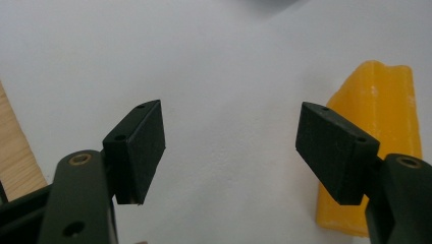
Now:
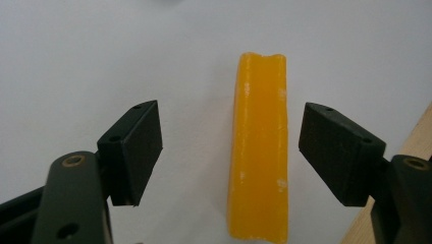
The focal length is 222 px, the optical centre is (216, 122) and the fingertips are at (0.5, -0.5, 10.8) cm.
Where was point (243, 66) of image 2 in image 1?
[367, 71]
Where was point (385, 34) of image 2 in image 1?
out of view
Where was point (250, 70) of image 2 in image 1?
[374, 76]
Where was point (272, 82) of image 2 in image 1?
[399, 89]
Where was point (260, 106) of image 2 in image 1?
[388, 109]
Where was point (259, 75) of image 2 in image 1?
[384, 81]
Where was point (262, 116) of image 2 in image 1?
[391, 118]
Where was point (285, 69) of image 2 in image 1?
[412, 79]
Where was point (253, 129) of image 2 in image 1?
[382, 129]
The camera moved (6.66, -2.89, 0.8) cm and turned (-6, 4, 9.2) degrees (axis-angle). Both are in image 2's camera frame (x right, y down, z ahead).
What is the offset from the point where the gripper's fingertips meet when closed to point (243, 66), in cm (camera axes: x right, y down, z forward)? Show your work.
In image 1: (367, 71)
Lens distortion: small
With the camera's turn undone = (367, 71) rotated by (6, -4, -9.2) degrees = (338, 26)
Shift in x = 338 - 243 = 95 px
Pixels from centre = 338 - 216 = 122 px
Depth = (focal length × move right - pixels from centre × move ahead) / shift = (222 × 6.66 - 122 × 0.8) / 95 = (1478.52 - 97.6) / 95 = 1380.92 / 95 = 14.5 cm
Right of the camera = (x - centre x) × depth / focal length = (243 - 216) × 14.5 / 222 = 1.8 cm
Down from the camera = (y - centre y) × depth / focal length = (66 - 122) × 14.5 / 222 = -3.7 cm
From the fingertips = (right, down, depth) - fingertips = (1.8, -3.7, 14.5) - (0.5, -0.5, 10.8) = (1.3, -3.2, 3.7) cm
Between the fingers? no
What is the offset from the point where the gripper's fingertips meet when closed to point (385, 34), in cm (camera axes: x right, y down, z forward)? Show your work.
In image 1: out of view, so can't triangulate
Depth by eye ≈ 22.4 cm
Right of the camera ≈ 17.3 cm
Down from the camera ≈ -9.0 cm
From the fingertips = (right, down, depth) - fingertips = (17.3, -9.0, 22.4) - (0.5, -0.5, 10.8) = (16.8, -8.5, 11.6) cm
Between the fingers? no
